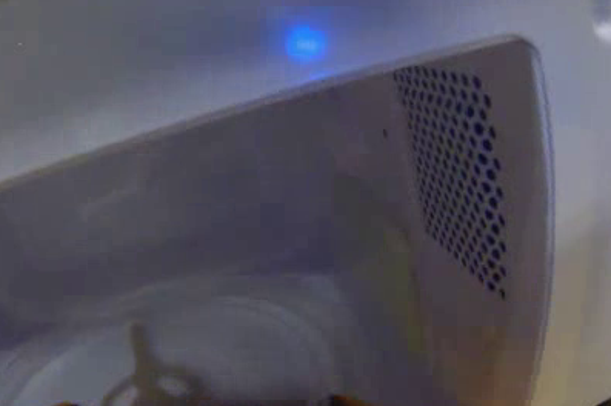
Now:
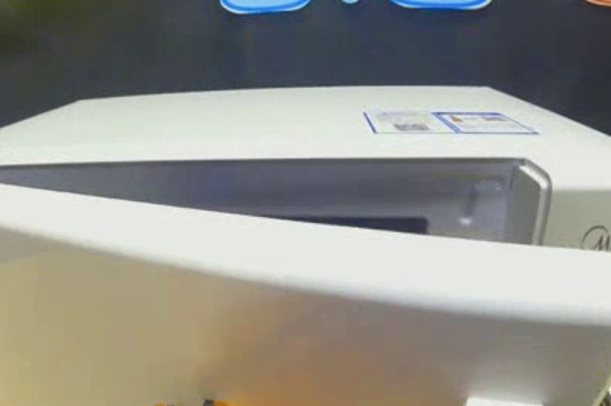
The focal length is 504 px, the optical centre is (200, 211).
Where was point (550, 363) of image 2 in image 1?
moved
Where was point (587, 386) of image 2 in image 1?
moved
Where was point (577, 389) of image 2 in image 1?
moved
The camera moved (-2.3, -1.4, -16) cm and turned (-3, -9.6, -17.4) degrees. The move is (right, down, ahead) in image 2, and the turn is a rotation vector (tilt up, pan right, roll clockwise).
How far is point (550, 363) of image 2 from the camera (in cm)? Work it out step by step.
Match in image 1: it moved, so can't triangulate
Estimated depth ~ 9.1 cm
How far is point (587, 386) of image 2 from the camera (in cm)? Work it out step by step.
Match in image 1: it moved, so can't triangulate
Estimated depth ~ 8.8 cm
